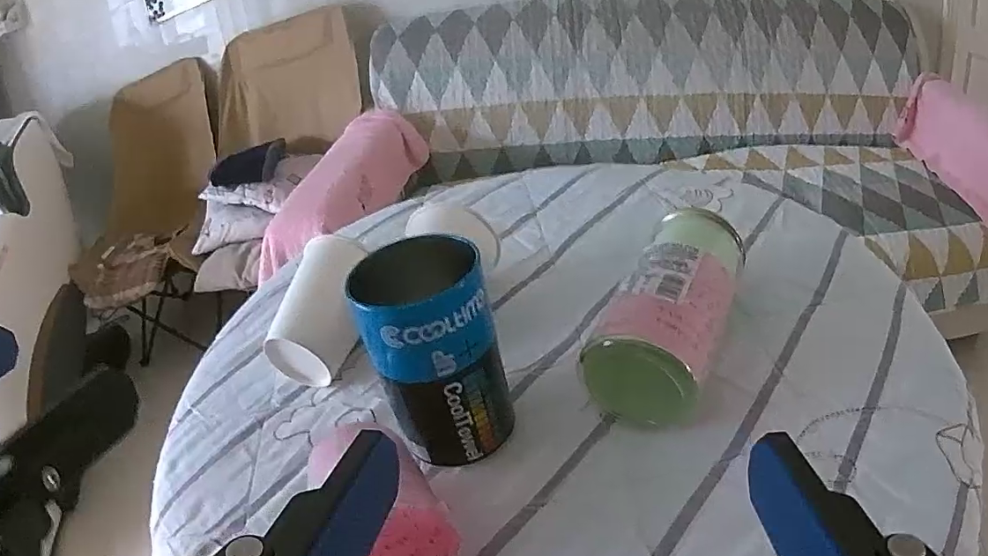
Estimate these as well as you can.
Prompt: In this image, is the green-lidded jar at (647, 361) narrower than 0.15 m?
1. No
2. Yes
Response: 2. Yes

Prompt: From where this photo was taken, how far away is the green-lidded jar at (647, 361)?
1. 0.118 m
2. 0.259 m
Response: 2. 0.259 m

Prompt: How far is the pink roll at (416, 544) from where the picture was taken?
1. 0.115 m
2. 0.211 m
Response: 2. 0.211 m

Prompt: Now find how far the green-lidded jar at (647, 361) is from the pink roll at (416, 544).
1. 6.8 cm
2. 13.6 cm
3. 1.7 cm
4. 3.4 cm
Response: 2. 13.6 cm

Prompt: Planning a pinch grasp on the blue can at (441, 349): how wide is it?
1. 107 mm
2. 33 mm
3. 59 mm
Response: 3. 59 mm

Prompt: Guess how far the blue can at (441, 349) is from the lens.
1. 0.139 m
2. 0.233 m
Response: 2. 0.233 m

